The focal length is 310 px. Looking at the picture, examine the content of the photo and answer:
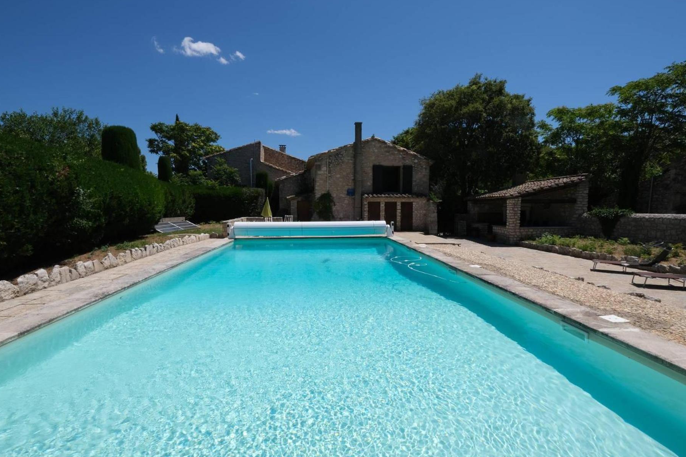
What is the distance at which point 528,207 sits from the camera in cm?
1799

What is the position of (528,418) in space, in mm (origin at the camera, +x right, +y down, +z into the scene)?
(1724, 1768, 2924)

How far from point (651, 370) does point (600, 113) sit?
2419cm

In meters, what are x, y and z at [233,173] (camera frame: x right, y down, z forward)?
(-9.51, -4.77, 27.01)

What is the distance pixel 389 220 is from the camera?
1981 centimetres

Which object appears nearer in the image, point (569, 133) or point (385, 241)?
point (385, 241)

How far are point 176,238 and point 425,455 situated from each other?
12376 mm

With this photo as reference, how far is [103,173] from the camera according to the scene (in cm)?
937

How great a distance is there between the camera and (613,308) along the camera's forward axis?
4.78 meters

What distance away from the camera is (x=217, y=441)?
2.58 metres

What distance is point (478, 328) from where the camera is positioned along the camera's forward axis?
4.96 m

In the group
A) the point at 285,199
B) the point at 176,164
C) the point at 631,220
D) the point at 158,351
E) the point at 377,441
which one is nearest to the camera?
the point at 377,441

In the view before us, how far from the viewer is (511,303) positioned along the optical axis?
556cm

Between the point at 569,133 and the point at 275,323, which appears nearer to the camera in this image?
the point at 275,323

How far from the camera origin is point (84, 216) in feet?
25.7

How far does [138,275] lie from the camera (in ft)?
22.4

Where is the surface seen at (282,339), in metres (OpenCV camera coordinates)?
(-0.88, 1.60, 4.49)

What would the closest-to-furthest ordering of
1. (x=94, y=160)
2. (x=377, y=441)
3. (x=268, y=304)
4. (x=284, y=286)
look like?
1. (x=377, y=441)
2. (x=268, y=304)
3. (x=284, y=286)
4. (x=94, y=160)

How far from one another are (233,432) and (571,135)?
27.1 meters

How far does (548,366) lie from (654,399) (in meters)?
0.95

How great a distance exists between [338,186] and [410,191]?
185 inches

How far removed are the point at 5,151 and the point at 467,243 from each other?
15024mm

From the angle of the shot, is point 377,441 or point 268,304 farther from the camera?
point 268,304
